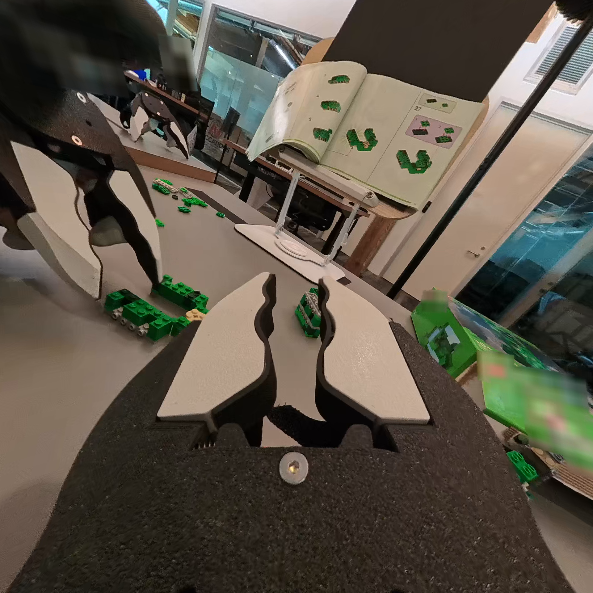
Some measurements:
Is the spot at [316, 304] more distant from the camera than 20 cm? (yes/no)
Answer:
Yes
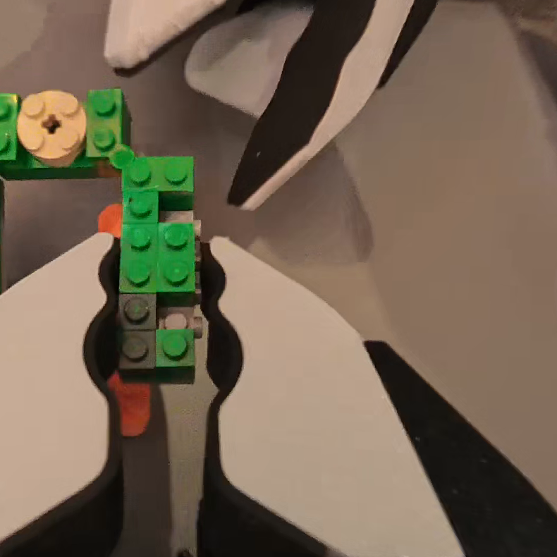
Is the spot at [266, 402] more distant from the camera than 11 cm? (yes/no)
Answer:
No
